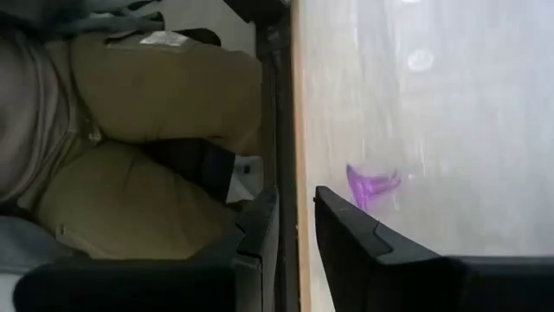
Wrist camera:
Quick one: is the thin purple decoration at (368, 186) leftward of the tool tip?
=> no
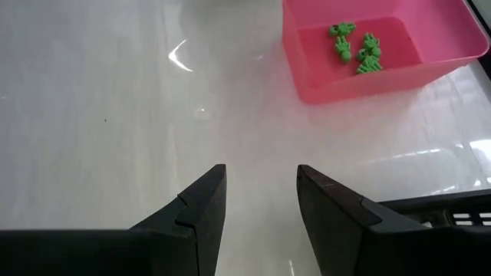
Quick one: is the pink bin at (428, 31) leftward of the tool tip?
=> no
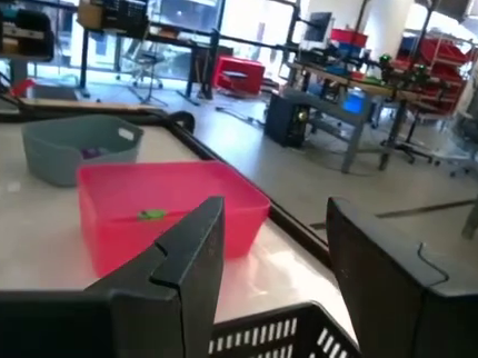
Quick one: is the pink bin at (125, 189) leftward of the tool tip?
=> yes
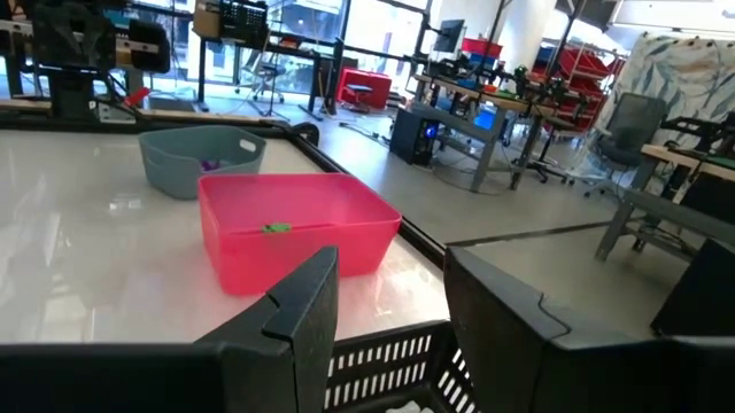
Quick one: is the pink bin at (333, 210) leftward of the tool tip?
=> yes
